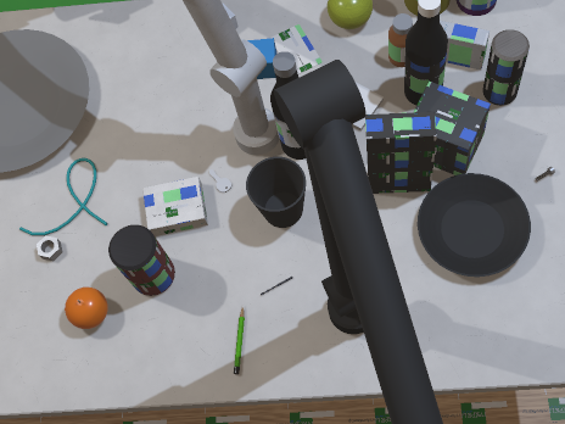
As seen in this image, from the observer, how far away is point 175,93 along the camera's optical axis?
1.410 metres

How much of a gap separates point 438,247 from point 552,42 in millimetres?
401

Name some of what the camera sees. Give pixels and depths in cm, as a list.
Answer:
- box (465, 45): 131.6 cm
- plate (9, 100): 143.6 cm
- nut (45, 244): 132.2 cm

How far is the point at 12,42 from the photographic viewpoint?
1.465 meters

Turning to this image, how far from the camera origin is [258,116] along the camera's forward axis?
1.273 metres

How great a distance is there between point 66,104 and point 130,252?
1.191ft

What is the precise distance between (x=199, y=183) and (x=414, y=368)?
65.9 cm

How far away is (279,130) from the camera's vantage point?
127.8 centimetres

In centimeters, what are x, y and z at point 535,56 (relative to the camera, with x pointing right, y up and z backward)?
(40.0, 24.6, -136.3)

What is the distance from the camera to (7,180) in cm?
138.1

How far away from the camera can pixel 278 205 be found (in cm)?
130.8

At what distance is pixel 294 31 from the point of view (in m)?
1.431

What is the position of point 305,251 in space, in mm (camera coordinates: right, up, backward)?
(33, -58, -1279)

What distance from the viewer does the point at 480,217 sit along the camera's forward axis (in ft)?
4.147
